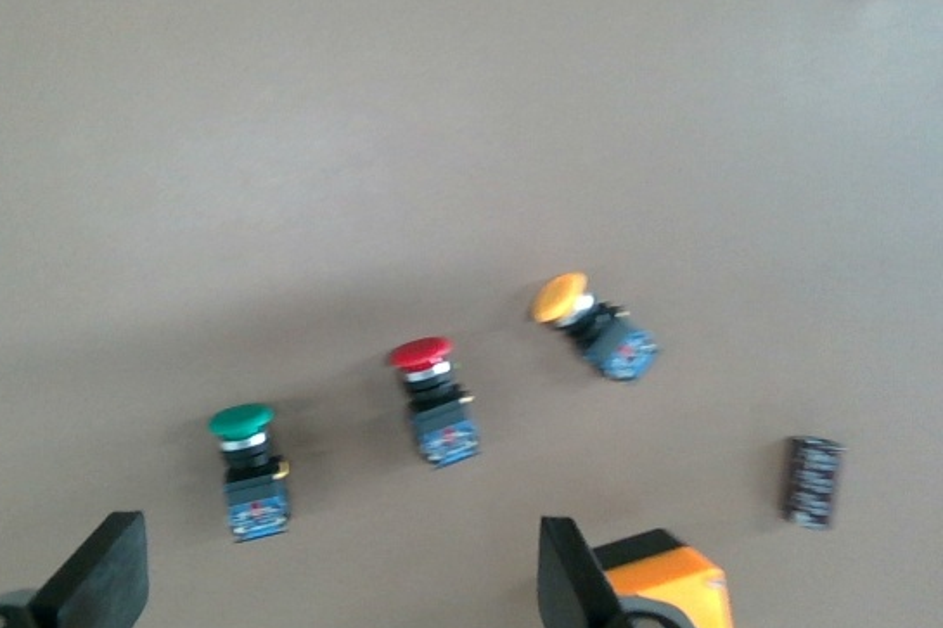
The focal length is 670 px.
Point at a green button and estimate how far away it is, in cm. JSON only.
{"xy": [234, 424], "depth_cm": 41.0}
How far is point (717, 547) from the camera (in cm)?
49.5
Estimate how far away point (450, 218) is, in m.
0.443
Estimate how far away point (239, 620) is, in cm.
44.5
